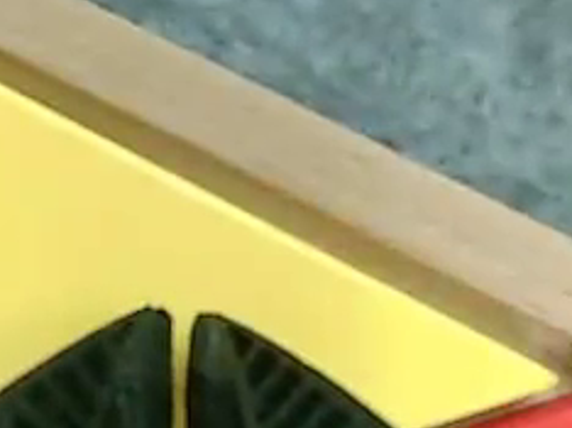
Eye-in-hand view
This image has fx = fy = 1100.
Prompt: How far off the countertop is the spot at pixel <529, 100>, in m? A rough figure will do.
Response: 0.00

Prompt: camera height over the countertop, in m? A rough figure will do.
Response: 0.14

